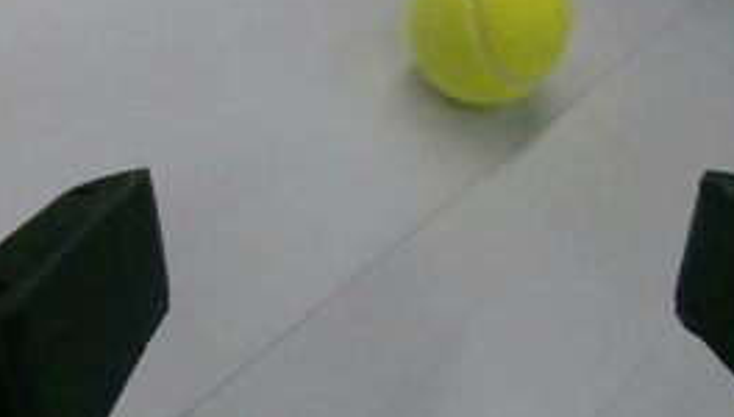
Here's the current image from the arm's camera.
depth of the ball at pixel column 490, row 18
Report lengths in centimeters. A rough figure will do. approx. 23 cm
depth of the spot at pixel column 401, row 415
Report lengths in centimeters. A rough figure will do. approx. 19 cm
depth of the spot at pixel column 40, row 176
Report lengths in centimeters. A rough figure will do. approx. 23 cm
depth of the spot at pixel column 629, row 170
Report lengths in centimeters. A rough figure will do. approx. 26 cm
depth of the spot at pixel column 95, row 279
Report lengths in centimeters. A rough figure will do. approx. 8 cm
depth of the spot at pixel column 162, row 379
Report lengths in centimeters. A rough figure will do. approx. 19 cm
